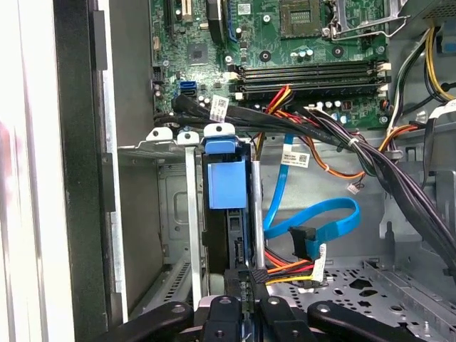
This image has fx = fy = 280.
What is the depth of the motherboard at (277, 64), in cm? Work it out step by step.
True size ≈ 23.7 cm
Edges: (152, 64), (387, 64)
Size in pixels = 387 - 152 = 235 px
Distance from the camera = focal length × true size / size in pixels = 280 × 23.7 / 235 = 28.2 cm
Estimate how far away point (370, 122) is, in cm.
29.1
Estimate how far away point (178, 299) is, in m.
0.209
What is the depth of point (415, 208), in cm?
18.7
